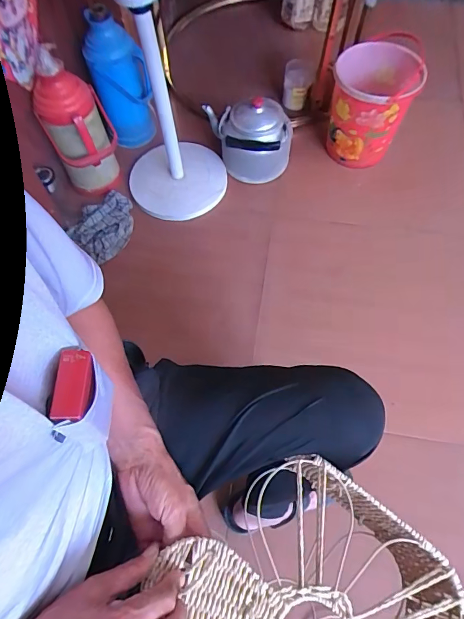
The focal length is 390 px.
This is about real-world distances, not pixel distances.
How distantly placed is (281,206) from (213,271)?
310 mm

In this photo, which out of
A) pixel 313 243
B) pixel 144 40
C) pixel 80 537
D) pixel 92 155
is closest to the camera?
pixel 80 537

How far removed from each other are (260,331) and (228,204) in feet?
1.326

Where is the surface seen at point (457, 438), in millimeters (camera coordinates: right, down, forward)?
(514, 295, 901)

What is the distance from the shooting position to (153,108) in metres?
1.184

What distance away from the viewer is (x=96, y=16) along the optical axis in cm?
95.3

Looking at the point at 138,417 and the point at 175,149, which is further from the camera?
the point at 175,149

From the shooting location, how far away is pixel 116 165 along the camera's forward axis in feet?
3.750

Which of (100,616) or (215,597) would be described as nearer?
(100,616)

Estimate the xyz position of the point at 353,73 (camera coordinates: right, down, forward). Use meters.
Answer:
(0.342, -0.665, 1.129)

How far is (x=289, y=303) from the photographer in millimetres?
1070

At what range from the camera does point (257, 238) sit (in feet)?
3.779

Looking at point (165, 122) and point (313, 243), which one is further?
point (313, 243)

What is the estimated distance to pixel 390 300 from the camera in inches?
40.72

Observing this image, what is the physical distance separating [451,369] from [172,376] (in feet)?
2.485

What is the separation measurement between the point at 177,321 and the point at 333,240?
0.502m

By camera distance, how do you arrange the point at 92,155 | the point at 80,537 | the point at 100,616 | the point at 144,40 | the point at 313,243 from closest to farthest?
the point at 100,616 < the point at 80,537 < the point at 144,40 < the point at 92,155 < the point at 313,243

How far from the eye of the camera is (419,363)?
3.184ft

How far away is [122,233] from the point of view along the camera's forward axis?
1117 mm

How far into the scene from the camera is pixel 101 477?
16.13 inches

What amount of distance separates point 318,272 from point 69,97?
0.757 meters

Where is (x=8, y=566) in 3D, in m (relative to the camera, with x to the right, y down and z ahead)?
(-0.182, 0.209, 0.316)

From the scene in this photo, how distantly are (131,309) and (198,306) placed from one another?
18.6cm
